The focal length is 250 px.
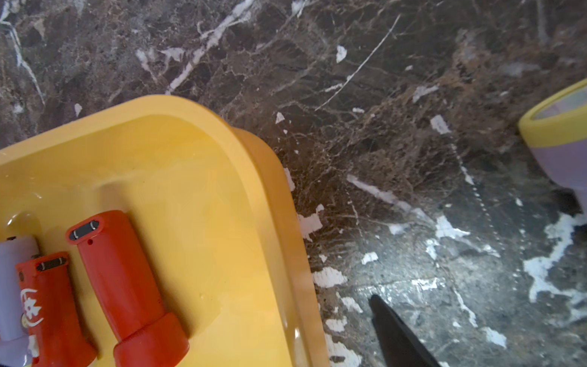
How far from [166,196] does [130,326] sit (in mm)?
82

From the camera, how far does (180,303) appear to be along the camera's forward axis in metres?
0.187

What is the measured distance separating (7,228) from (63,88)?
0.126 meters

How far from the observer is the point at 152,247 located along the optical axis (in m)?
0.188

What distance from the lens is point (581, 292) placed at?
0.132 metres

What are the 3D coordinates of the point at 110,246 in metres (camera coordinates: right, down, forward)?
(-0.122, 0.039, 0.172)

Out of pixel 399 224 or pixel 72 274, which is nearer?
pixel 399 224

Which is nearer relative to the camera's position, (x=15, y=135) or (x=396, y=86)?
(x=396, y=86)

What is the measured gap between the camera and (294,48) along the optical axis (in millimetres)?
157

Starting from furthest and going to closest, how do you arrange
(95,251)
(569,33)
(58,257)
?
(58,257), (95,251), (569,33)

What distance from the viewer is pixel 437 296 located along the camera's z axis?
0.482 feet

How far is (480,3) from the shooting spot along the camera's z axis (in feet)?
0.434

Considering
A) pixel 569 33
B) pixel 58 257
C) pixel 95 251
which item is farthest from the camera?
pixel 58 257

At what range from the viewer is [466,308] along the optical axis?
0.144 metres

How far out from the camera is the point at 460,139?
139mm

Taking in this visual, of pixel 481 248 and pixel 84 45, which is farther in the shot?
pixel 84 45

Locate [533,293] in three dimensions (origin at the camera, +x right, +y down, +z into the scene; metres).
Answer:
(0.131, 0.056, 0.137)

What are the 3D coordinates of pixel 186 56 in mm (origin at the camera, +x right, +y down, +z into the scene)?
(-74, -82, 174)

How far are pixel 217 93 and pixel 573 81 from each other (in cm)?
19.9

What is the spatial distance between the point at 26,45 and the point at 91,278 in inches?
7.31

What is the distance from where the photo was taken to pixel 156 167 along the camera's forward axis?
7.11 inches

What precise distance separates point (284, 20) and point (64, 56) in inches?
7.03

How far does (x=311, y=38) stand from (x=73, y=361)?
279 millimetres
